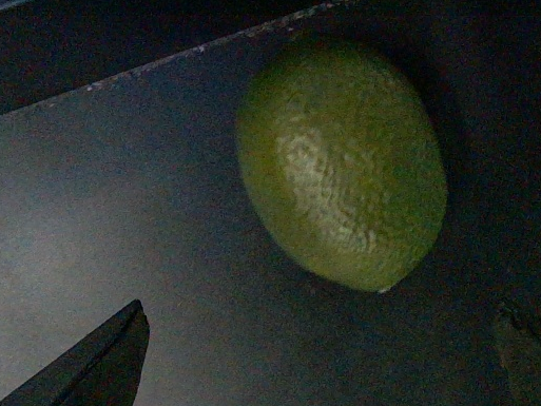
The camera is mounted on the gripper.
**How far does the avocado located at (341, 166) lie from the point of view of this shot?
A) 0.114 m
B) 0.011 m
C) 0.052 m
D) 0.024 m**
A) 0.114 m

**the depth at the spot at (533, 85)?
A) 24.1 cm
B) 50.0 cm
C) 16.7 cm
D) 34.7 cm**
C) 16.7 cm

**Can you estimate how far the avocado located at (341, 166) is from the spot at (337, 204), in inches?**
0.4 in

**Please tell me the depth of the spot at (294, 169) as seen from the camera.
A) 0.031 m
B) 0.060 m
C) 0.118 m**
C) 0.118 m

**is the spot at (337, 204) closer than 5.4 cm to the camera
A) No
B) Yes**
A) No

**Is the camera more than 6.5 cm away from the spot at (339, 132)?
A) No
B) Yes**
B) Yes

